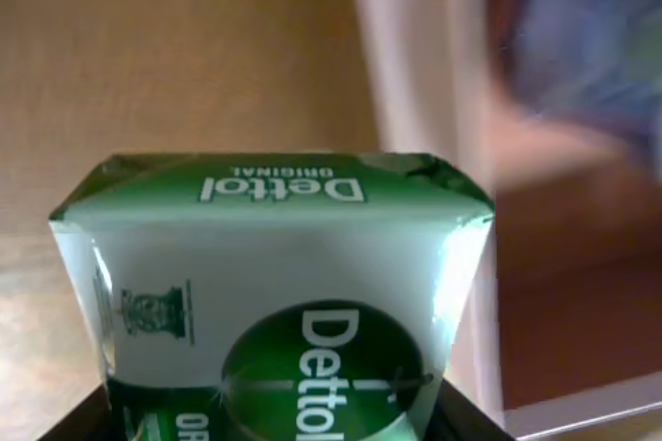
Query: Is moving up or moving down in the wrist cam view what aims the gripper at the green packet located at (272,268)?
a. up b. down
Result: a
